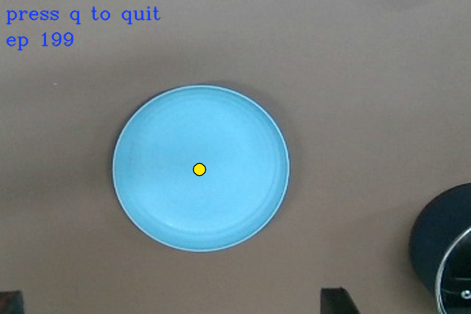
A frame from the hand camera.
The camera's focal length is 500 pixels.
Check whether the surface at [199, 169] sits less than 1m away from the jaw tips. yes
